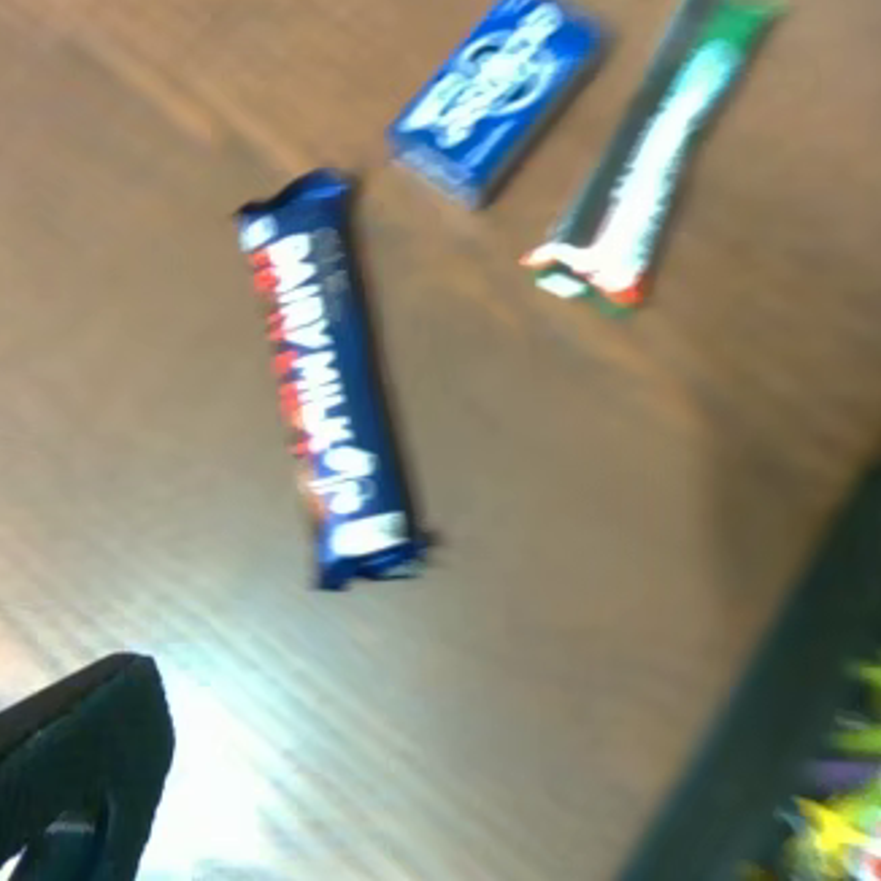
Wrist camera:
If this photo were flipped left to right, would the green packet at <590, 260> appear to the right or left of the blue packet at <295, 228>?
Left
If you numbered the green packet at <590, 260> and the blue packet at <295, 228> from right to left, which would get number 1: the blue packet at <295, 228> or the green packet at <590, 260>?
The green packet
